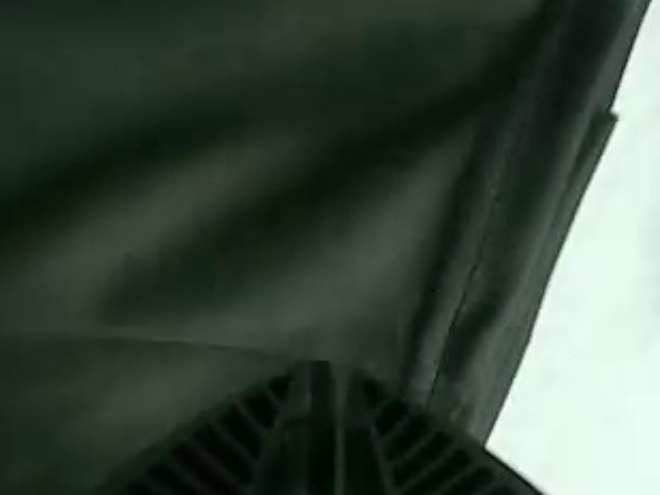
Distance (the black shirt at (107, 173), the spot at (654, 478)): 153 mm
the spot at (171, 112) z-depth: 218 mm
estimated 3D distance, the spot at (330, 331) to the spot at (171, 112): 61 mm
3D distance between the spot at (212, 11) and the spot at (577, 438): 135 mm
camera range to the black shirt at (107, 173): 221 mm
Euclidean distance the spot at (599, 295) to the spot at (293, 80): 88 mm
